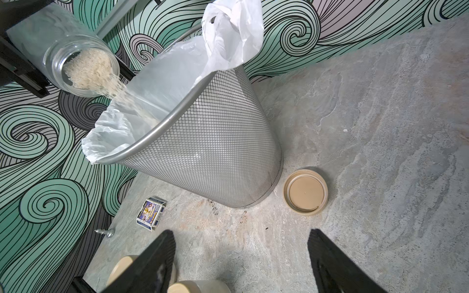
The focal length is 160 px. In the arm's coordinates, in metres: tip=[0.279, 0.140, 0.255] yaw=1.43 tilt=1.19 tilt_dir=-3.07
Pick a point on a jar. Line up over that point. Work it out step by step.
Jar: pixel (49, 36)
Where the gripper would land: (312, 270)
Offset right in the picture ≈ -0.191 m
Offset up in the picture ≈ 0.197 m
Picture right, in the arm's axes = (cos(yaw), sin(yaw)) = (cos(1.43), sin(1.43)) = (0.140, 0.990)
Picture up, in the arm's axes = (-sin(yaw), cos(yaw)) = (-0.990, 0.140)
Move = offset right × picture right + offset up × picture up = -0.191 × (0.140, 0.990) + 0.197 × (-0.990, 0.140) = (-0.222, -0.162) m
New position = tip + move = (0.279, 0.140) + (-0.222, -0.162) = (0.057, -0.022) m
Distance to move = √((-0.222)² + (-0.162)²) = 0.275 m
Lined up before the move (within 0.02 m)? 0.275 ≥ 0.02, so no
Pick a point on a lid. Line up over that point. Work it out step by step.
Lid: pixel (305, 186)
Where the gripper would land: (312, 270)
Offset right in the picture ≈ 0.021 m, after correcting for the viewing angle (in raw pixels, the point is left of the landing spot)
Offset up in the picture ≈ 0.130 m
Picture right, in the arm's axes = (cos(yaw), sin(yaw)) = (cos(1.43), sin(1.43)) = (0.140, 0.990)
Picture up, in the arm's axes = (-sin(yaw), cos(yaw)) = (-0.990, 0.140)
Move = offset right × picture right + offset up × picture up = 0.021 × (0.140, 0.990) + 0.130 × (-0.990, 0.140) = (-0.126, 0.039) m
New position = tip + move = (0.279, 0.140) + (-0.126, 0.039) = (0.153, 0.179) m
Distance to move = √((-0.126)² + 0.039²) = 0.132 m
Lined up before the move (within 0.02 m)? 0.132 ≥ 0.02, so no
